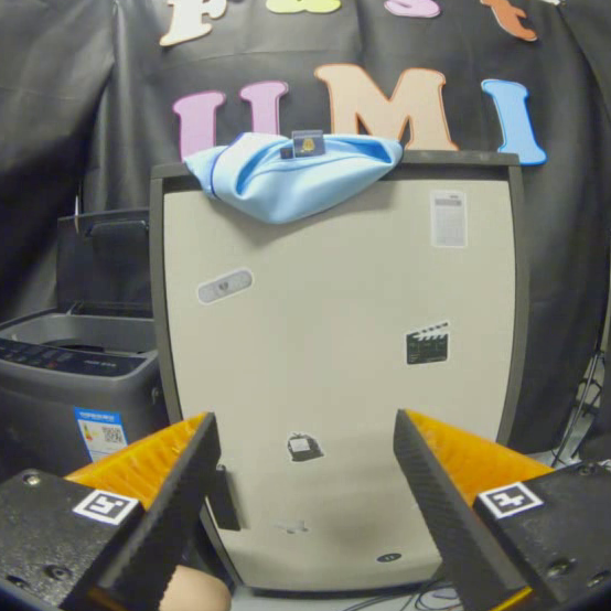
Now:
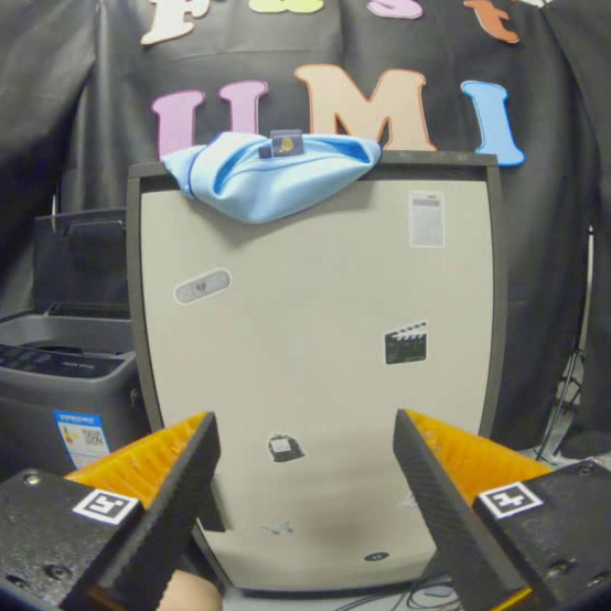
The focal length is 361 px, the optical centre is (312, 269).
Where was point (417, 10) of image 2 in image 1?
[434, 9]
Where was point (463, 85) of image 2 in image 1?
[483, 83]
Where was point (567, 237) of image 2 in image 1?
[589, 237]
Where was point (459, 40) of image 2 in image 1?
[477, 38]
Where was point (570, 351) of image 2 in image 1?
[592, 352]
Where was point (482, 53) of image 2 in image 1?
[501, 51]
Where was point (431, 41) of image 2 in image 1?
[450, 39]
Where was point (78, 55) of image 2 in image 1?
[97, 57]
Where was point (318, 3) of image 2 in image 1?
[335, 3]
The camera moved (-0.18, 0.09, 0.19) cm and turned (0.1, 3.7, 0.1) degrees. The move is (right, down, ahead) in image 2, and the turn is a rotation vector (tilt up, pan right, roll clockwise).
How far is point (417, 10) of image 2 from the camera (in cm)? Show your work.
Same point in image 1: (434, 9)
Lens distortion: too large to triangulate
Estimated depth ≈ 74.3 cm
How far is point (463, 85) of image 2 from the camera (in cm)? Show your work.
Same point in image 1: (483, 83)
Lens distortion: too large to triangulate
Estimated depth ≈ 76.2 cm
